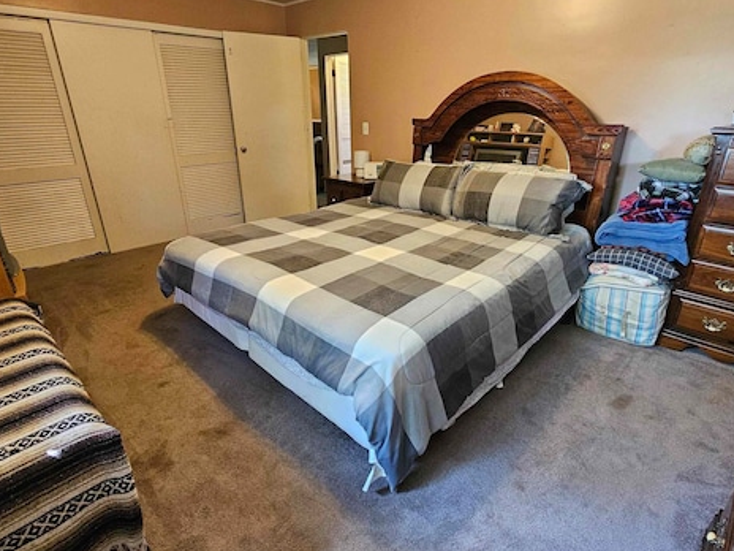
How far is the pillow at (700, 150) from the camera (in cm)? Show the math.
Edges: (684, 151), (713, 151)
True size ≈ 15.1 cm
Size in pixels = 713 − 684 = 29 px
Focal length ≈ 400 px
Depth = focal length × true size ÷ size in pixels = 400 × 15.1 ÷ 29 = 208.3 cm
